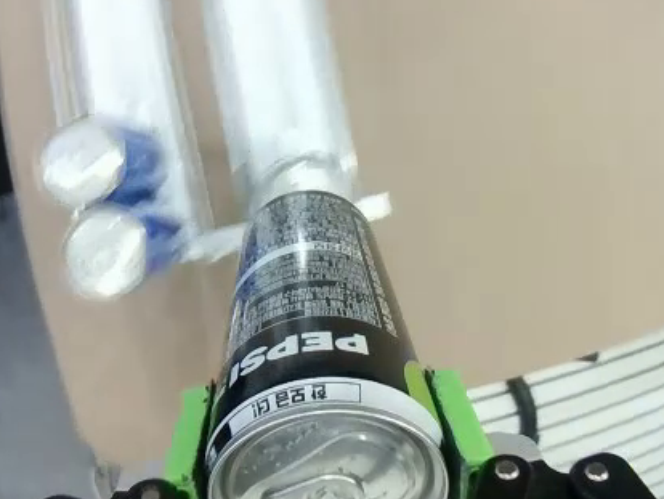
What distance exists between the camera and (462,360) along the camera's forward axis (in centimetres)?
47.8

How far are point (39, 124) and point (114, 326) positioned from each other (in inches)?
7.03

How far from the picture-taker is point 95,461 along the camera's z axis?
1.397 meters

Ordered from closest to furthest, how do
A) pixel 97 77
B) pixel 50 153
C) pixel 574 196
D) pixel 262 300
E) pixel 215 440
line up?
pixel 215 440, pixel 262 300, pixel 50 153, pixel 97 77, pixel 574 196

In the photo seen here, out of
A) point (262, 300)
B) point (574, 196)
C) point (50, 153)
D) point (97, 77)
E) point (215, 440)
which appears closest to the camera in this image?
point (215, 440)

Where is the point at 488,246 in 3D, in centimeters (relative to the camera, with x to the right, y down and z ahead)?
(12.9, -0.3, 46.7)

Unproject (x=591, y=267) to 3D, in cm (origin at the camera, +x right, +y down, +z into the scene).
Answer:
(22.9, 1.6, 47.8)

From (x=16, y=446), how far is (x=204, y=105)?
54.56 inches

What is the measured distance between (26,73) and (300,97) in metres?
0.231

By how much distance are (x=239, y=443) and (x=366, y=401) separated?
1.07 inches

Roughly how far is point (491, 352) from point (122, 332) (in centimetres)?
31.0

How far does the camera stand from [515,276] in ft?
1.550

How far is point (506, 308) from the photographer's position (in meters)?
0.475

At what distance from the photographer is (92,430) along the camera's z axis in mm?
459

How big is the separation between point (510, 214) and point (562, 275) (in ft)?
0.240

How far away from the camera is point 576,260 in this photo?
476 millimetres

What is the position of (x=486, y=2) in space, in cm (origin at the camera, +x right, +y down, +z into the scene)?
(13.0, -20.5, 44.2)

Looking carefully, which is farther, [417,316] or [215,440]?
[417,316]

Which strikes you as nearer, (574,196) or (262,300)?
(262,300)

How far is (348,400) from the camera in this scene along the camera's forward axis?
0.114m

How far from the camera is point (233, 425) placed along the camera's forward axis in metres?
0.116

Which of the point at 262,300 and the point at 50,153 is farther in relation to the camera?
the point at 50,153

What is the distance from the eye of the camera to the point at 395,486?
11.7 centimetres
